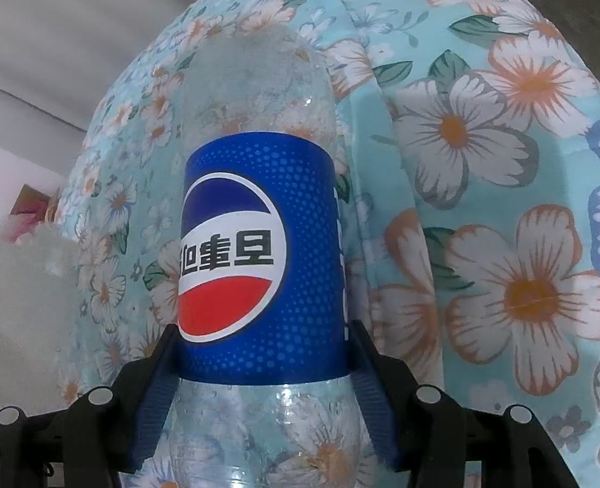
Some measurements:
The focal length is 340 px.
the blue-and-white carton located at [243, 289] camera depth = no blue-and-white carton visible
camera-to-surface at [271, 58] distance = 119 millimeters
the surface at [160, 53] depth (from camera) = 367 millimeters
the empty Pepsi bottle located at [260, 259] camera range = 97 millimeters
